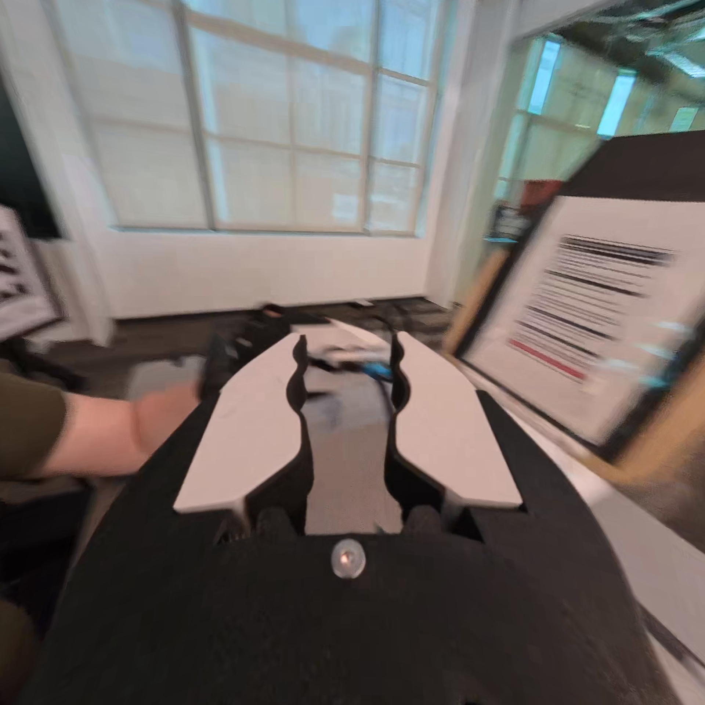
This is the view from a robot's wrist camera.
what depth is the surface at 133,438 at 1.4 feet
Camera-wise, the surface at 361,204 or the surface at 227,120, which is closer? the surface at 227,120
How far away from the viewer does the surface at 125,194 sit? 7.4 feet
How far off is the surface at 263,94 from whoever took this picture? 7.8 feet
